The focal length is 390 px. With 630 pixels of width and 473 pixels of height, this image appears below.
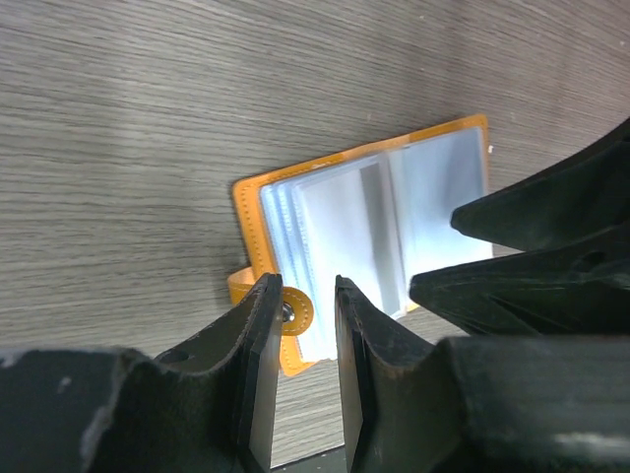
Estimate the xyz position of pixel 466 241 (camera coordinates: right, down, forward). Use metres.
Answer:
(0.094, 0.002, 0.241)

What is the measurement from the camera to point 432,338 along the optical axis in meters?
0.26

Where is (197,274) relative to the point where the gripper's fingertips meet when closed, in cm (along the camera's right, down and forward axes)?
(-4.9, -0.3, 2.0)

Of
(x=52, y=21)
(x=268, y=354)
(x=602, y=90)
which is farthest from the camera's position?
(x=602, y=90)

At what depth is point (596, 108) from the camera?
1.002 feet

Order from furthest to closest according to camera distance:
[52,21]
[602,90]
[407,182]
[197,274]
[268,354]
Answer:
[602,90] > [407,182] > [197,274] > [52,21] > [268,354]

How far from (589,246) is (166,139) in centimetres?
15.4

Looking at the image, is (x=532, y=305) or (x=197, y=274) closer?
(x=532, y=305)

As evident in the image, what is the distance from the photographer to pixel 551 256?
12.9 cm

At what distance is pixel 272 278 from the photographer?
0.14 metres

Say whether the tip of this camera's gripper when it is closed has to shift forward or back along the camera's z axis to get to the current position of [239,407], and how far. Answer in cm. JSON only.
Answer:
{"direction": "back", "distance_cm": 8.5}

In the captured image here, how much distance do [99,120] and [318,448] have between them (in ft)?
0.67

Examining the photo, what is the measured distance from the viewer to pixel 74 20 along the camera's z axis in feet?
0.43

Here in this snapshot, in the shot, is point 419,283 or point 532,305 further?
point 419,283

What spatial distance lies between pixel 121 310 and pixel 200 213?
0.05 metres

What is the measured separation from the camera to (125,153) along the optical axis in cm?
14.6

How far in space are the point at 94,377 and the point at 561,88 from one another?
33.6cm

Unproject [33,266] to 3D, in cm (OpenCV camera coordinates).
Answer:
(-10.2, 1.0, 13.9)

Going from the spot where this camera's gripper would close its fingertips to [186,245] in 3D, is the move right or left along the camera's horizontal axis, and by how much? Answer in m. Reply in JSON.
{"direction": "left", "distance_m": 0.052}

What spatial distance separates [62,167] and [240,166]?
67 millimetres

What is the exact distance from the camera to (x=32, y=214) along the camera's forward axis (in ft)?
0.44

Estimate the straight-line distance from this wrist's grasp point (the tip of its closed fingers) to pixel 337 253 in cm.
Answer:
4.8

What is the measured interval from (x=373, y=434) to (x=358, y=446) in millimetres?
15

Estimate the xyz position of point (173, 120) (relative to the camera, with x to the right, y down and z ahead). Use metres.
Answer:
(-0.057, -0.047, 0.153)

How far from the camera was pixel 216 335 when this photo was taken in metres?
0.09

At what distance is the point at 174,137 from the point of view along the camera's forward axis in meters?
0.15
